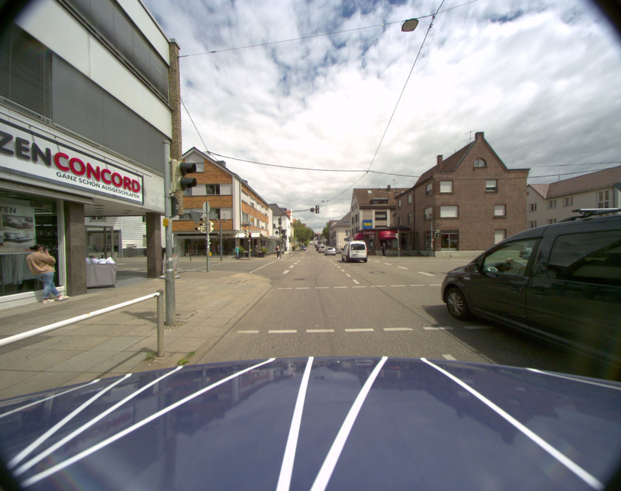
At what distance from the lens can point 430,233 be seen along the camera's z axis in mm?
27281

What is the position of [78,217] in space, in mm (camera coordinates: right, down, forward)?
(-6841, -902, 6397)

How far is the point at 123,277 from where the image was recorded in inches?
418

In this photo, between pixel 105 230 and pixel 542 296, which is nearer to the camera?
pixel 542 296

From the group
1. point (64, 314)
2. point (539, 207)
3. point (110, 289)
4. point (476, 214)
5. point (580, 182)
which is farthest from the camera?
point (539, 207)

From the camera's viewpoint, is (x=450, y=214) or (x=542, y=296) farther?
(x=450, y=214)

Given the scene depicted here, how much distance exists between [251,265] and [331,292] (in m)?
11.4

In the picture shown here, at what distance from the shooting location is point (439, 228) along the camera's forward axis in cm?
2564

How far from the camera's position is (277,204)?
192 ft

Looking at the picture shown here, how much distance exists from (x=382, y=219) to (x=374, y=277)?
39914 millimetres

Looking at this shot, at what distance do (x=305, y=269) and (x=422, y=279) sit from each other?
749cm

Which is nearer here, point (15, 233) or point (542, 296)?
point (542, 296)

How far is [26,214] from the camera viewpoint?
5478 mm

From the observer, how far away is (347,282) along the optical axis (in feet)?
32.0

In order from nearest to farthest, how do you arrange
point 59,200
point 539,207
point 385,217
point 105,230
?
point 59,200, point 105,230, point 539,207, point 385,217

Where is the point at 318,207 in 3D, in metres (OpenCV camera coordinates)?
(0.89, -5.12, 27.35)

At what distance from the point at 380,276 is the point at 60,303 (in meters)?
11.5

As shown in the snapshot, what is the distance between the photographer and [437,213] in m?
25.7

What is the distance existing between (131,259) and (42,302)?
2158 cm

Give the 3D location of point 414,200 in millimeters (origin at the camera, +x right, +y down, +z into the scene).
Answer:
(14634, -6781, 30932)

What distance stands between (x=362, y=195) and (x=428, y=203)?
82.4 ft

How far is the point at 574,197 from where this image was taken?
27.8m

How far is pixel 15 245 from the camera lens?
5.28 m
